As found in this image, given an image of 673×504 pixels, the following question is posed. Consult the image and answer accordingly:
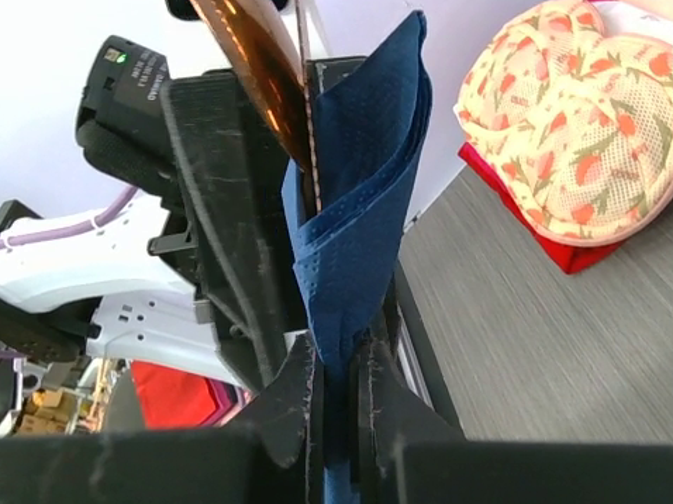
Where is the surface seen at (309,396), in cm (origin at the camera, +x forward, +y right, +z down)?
(9.7, -0.5, 2.6)

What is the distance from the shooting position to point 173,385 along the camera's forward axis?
1.006m

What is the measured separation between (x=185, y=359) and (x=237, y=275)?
38.7cm

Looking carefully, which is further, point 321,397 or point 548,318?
point 548,318

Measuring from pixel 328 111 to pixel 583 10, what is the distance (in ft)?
1.731

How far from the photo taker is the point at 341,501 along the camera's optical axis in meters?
0.106

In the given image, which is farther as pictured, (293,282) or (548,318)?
(548,318)

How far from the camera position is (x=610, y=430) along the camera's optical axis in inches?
16.16

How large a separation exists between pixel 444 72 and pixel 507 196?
8.10 inches

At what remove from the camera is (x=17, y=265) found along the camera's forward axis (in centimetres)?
41.3

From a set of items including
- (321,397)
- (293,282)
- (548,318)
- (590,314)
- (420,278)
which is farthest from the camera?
(420,278)

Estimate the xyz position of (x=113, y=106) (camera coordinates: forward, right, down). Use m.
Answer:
(0.251, -0.099, -0.064)

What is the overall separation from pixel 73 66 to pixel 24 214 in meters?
0.263

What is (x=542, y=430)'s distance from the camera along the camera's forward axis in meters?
0.460

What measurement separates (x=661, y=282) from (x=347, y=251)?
0.415 metres

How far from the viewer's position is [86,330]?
0.489 meters

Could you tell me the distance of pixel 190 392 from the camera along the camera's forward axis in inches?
38.19

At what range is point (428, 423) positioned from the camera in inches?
3.31

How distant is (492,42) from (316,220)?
596mm

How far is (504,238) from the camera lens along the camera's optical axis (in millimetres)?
606

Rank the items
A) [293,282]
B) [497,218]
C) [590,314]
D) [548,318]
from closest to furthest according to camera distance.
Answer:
[293,282]
[590,314]
[548,318]
[497,218]

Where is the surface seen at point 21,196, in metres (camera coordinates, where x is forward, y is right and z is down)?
(0.741, -0.413, -0.072)

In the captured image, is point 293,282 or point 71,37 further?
point 71,37
